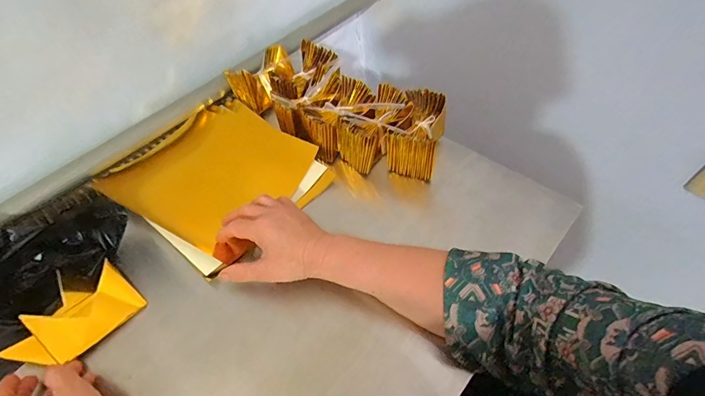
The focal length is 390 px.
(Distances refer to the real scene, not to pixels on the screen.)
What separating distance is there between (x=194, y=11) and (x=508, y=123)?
0.65 metres

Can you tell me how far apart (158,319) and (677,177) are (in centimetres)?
82.1

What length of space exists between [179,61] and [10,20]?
7.91 inches

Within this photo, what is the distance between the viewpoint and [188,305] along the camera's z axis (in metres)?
0.49

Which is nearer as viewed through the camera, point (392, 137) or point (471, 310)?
point (471, 310)

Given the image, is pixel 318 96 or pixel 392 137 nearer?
pixel 392 137

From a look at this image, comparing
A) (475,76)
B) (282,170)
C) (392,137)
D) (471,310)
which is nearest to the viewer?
(471,310)

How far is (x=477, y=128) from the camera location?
94.1 cm

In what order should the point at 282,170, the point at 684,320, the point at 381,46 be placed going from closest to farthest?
the point at 684,320 → the point at 282,170 → the point at 381,46

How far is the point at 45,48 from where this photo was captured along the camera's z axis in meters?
0.49

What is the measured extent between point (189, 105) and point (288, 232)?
1.131 feet

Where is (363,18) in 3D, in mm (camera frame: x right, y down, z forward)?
(24, -407, 879)

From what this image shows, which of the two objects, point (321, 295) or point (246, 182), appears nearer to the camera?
point (321, 295)

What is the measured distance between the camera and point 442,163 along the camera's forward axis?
0.54m

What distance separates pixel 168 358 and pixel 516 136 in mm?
786

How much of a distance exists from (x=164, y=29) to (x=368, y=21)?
1.520ft

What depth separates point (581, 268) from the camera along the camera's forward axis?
3.088 ft

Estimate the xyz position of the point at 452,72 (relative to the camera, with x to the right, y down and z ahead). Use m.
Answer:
(0.225, -0.281, 0.864)

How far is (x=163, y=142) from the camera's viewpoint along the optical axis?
0.64m

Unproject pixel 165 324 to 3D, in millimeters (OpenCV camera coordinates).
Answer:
(-224, 151, 467)

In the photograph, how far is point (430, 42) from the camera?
83.9 centimetres

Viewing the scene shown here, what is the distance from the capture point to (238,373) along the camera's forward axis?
1.316 feet

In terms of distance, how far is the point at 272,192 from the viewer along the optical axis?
1.882 feet
